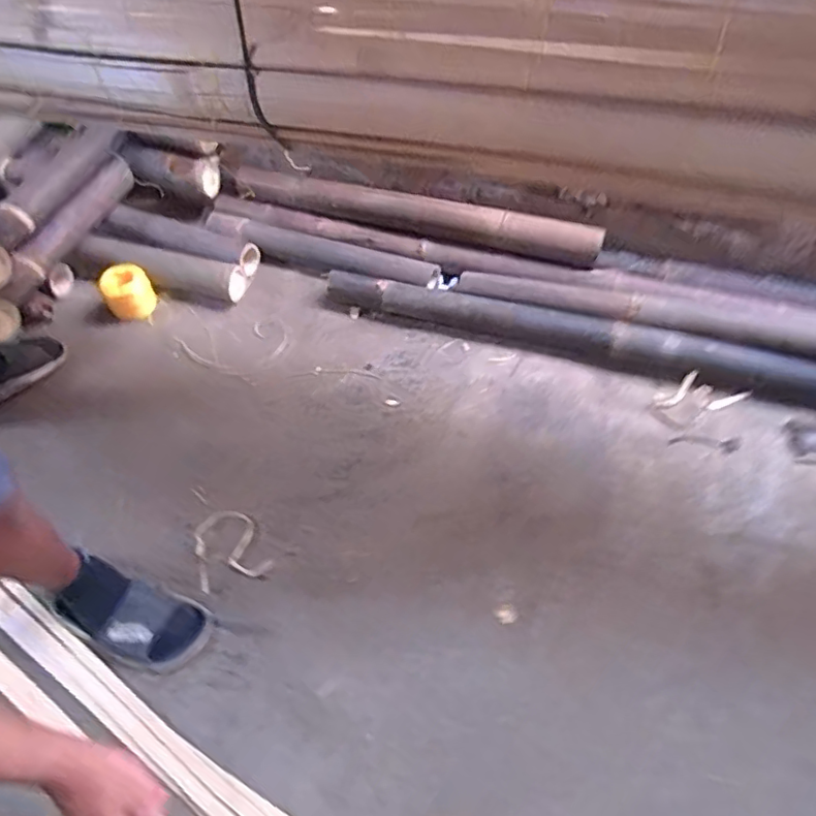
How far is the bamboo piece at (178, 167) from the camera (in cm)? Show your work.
Endpoints: (124, 158), (220, 172)
Actual size ≈ 23.1 cm
Apparent size = sqrt((220 - 124)^2 + (172 - 158)^2) = 97 px
Focal length ≈ 600 px
Depth = focal length * actual size / apparent size = 600 * 23.1 / 97 = 142.9 cm
